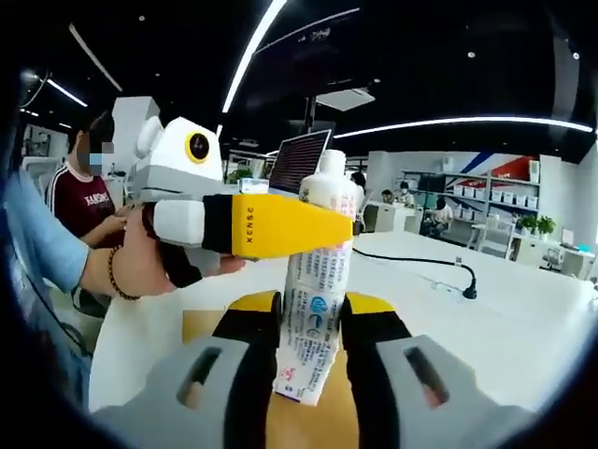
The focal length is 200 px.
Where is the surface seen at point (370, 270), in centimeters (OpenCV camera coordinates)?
(15.1, 15.0, 44.1)

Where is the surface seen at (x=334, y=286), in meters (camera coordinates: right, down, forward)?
(0.013, 0.037, 0.088)

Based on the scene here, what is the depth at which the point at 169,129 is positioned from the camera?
11.5 cm

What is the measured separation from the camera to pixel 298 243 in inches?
2.97

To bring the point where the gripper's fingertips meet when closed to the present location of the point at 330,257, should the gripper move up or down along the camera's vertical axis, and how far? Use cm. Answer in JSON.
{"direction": "up", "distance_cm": 3.3}

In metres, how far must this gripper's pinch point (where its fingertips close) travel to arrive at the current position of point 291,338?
0.045

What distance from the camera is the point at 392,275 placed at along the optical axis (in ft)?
1.360

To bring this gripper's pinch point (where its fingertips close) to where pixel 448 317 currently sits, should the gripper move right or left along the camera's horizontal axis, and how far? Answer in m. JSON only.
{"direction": "right", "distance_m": 0.223}

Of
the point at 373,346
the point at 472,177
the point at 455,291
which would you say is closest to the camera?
the point at 373,346

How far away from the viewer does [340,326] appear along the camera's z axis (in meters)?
0.091

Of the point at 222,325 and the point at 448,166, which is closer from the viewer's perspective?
the point at 222,325

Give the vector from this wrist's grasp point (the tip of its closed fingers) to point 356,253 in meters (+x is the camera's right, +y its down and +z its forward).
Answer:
(0.133, 0.079, 0.434)

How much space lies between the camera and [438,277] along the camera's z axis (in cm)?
39.8

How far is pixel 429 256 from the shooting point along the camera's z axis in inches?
22.48

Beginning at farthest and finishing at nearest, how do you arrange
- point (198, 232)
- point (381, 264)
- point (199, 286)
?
1. point (381, 264)
2. point (199, 286)
3. point (198, 232)

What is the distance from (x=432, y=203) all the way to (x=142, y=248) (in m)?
4.208

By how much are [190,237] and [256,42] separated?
2767 millimetres

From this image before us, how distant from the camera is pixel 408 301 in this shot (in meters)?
0.296

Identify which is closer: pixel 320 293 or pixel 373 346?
pixel 373 346

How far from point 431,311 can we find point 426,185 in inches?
156.21

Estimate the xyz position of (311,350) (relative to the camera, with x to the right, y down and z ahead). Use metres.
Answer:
(0.002, 0.077, 0.087)

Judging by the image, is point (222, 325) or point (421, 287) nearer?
point (222, 325)

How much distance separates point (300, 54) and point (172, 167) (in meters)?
0.730

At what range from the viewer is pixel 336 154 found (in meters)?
0.092

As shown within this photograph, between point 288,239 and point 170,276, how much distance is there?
132mm

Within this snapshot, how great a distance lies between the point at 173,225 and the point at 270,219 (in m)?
0.051

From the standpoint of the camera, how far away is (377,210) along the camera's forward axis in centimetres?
357.1
